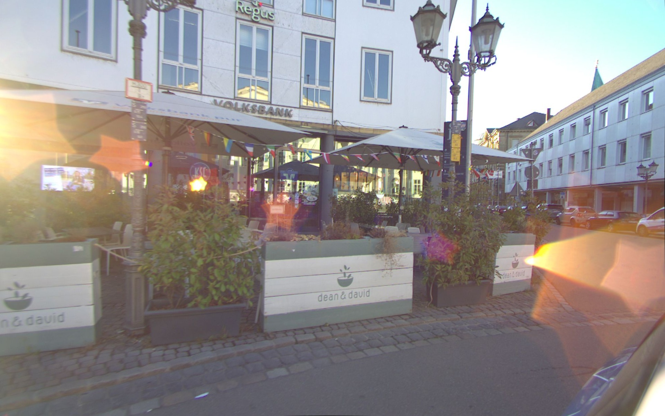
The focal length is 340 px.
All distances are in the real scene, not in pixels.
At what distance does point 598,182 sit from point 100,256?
143 ft

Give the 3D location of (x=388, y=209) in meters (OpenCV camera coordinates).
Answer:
(1.83, 0.15, 10.53)

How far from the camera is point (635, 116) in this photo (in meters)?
29.3

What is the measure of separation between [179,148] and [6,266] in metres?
6.02

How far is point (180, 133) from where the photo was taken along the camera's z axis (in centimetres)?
810

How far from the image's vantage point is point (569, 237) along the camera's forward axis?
51.4ft

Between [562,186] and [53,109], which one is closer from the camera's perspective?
[53,109]

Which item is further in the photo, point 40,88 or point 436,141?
point 436,141

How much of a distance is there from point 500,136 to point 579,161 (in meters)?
37.4

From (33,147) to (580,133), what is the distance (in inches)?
1860

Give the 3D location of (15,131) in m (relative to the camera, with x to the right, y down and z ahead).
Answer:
(-7.50, -1.67, 8.26)

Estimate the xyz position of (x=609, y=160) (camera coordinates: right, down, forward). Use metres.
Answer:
(26.97, -4.00, 32.92)

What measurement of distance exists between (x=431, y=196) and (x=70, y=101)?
16.2 ft

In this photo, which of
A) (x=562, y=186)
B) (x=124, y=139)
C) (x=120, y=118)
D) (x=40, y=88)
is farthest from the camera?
(x=562, y=186)

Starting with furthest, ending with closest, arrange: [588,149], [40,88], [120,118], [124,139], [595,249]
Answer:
[588,149] > [595,249] > [124,139] > [120,118] > [40,88]

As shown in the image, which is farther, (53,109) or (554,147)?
(554,147)

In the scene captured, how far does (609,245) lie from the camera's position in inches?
508

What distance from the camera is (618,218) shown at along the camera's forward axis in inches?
849

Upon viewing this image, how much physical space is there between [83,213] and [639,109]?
3888 centimetres

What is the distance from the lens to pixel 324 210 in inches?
517

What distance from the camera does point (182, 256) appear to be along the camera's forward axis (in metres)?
4.43

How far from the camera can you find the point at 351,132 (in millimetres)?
13166

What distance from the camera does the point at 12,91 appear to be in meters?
4.32
